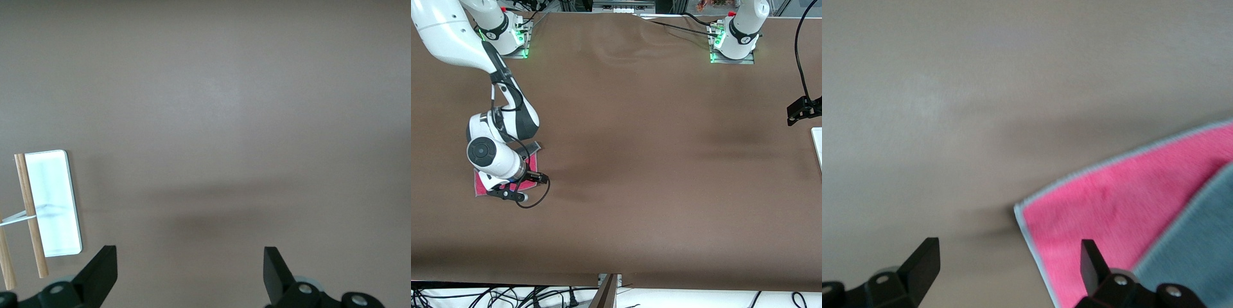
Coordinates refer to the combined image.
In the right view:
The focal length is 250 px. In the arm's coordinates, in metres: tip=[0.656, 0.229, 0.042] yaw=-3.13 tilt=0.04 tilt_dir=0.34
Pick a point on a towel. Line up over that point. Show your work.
Towel: pixel (1124, 205)
Where the gripper would land: (1017, 223)
Error right in the image ≈ 0.086 m
Error up in the image ≈ 0.013 m
Image right, in the arm's axes = (cos(yaw), sin(yaw)) = (cos(-3.13), sin(-3.13)) = (-1.000, -0.012)
Image up, in the arm's axes = (-sin(yaw), cos(yaw)) = (0.012, -1.000)
Move = error right × image right + error up × image up = 0.086 × (-1.000, -0.012) + 0.013 × (0.012, -1.000) = (-0.086, -0.014) m
Goal = tip + move = (0.656, 0.229) + (-0.086, -0.014) = (0.570, 0.215) m
Distance to move = √((-0.086)² + (-0.014)²) = 0.087 m
Lined up before the move (within 0.02 m)? 0.087 ≥ 0.02, so no
